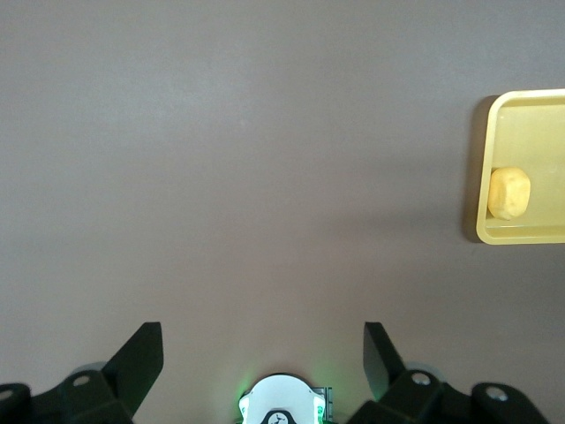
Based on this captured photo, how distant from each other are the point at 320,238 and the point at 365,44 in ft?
1.12

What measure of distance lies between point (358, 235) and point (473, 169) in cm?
23.4

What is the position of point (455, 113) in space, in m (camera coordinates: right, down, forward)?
(0.291, -0.175, 0.582)

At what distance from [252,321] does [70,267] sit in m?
0.39

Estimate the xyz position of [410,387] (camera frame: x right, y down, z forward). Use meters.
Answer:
(0.038, 0.051, 0.101)

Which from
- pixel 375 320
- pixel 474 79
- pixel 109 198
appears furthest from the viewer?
pixel 375 320

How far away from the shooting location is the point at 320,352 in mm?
715

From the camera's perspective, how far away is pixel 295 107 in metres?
0.59

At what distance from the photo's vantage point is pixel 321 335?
2.306 feet

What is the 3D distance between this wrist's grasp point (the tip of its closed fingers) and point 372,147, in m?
0.50

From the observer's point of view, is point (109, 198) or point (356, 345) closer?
point (109, 198)

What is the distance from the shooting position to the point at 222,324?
2.319ft

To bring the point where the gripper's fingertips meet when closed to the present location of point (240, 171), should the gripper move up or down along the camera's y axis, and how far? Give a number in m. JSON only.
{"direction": "up", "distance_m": 0.142}

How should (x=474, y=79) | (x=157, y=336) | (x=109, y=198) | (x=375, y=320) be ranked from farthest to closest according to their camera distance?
(x=375, y=320)
(x=109, y=198)
(x=474, y=79)
(x=157, y=336)

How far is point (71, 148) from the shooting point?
0.63 metres

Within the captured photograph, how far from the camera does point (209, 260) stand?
0.67 metres

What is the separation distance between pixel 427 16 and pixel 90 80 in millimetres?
577

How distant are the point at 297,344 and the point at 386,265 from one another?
0.807 feet

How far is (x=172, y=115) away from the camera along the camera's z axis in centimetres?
60.2

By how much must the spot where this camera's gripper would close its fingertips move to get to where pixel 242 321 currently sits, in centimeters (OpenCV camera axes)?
(-7.8, 15.6, 53.9)

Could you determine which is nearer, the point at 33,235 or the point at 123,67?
the point at 123,67

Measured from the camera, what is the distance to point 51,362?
752mm

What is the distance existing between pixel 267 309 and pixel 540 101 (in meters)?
0.61

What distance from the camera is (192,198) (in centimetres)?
64.0

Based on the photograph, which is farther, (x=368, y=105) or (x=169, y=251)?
(x=169, y=251)

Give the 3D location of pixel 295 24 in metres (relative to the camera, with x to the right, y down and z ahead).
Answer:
(0.017, -0.313, 0.556)

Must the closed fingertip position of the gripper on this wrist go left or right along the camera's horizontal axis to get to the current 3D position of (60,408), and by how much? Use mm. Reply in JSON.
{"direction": "left", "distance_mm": 53}
